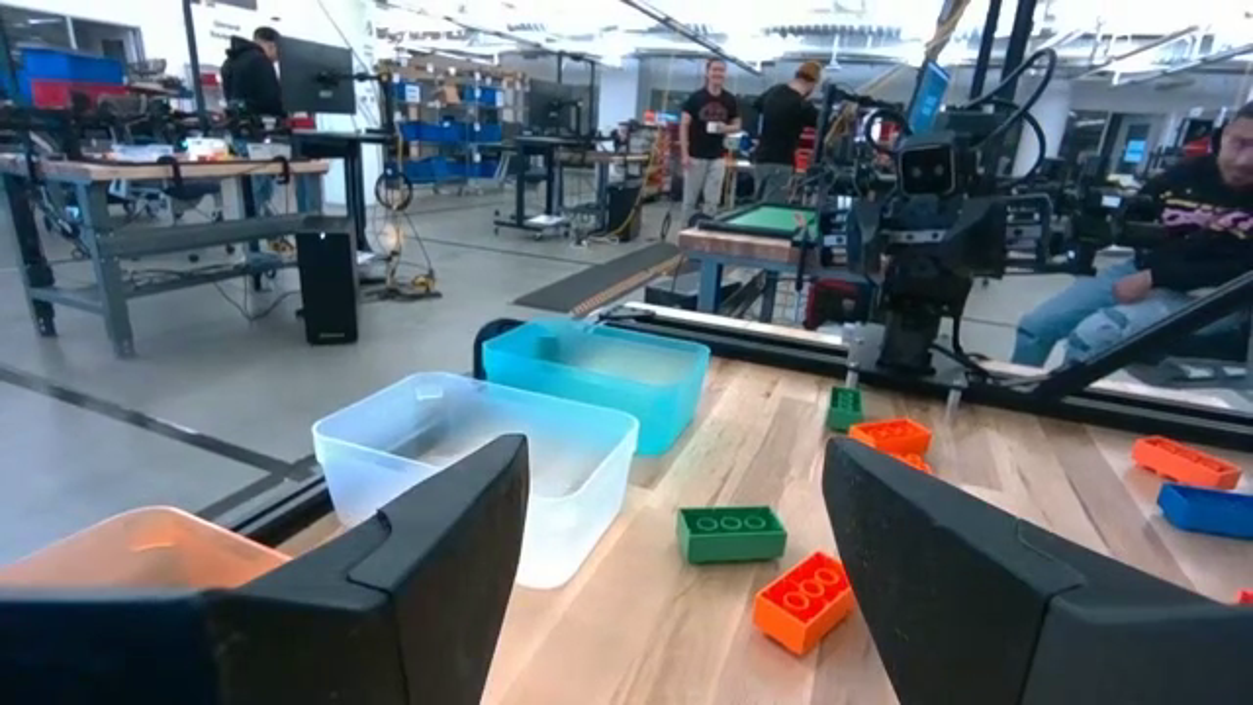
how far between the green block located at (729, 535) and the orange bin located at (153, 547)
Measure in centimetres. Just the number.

30.6

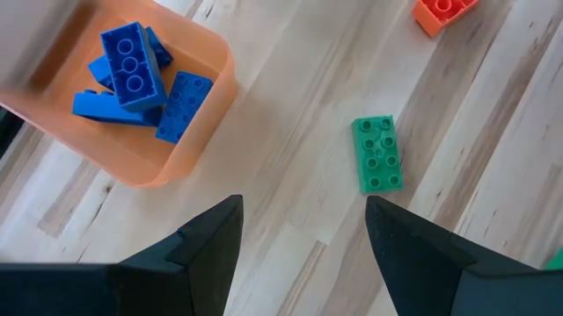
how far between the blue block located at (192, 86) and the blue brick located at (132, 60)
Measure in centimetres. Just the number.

4.9

